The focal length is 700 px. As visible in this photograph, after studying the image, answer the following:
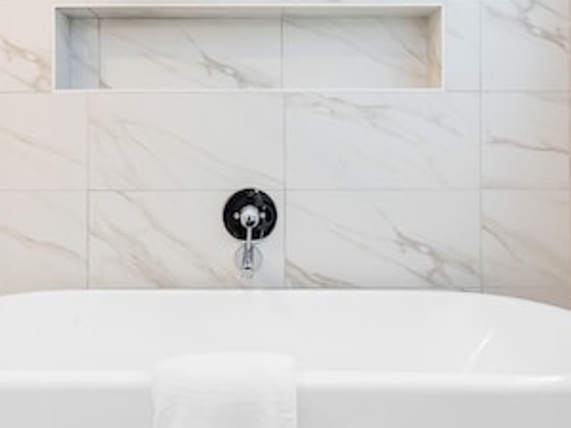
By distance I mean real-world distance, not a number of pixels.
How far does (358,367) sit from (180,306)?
1.82 feet

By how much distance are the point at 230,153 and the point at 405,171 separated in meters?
0.55

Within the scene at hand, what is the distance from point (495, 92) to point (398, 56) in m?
0.34

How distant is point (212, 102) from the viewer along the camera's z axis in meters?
2.15

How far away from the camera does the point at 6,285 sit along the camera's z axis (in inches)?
86.2

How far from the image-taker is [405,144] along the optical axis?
219 centimetres

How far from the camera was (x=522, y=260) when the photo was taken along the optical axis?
2.25 m

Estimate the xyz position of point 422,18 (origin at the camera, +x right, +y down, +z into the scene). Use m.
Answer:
(0.46, -0.66, 2.30)

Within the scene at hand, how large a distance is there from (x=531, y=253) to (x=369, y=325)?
576 millimetres

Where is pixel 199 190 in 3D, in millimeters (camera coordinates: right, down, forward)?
(-270, -77, 2179)

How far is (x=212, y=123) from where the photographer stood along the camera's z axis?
7.07 feet

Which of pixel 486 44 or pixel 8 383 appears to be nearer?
pixel 8 383

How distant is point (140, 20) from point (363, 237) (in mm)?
1028

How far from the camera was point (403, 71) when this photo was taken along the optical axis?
7.60 ft

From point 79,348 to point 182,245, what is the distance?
1.40ft

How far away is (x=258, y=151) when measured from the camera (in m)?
2.17

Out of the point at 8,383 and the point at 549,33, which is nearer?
the point at 8,383

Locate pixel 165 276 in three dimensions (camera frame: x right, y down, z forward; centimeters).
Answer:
(-38, 19, 221)

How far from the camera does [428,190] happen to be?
2.21 m

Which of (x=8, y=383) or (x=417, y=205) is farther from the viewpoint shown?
(x=417, y=205)

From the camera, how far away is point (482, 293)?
222cm
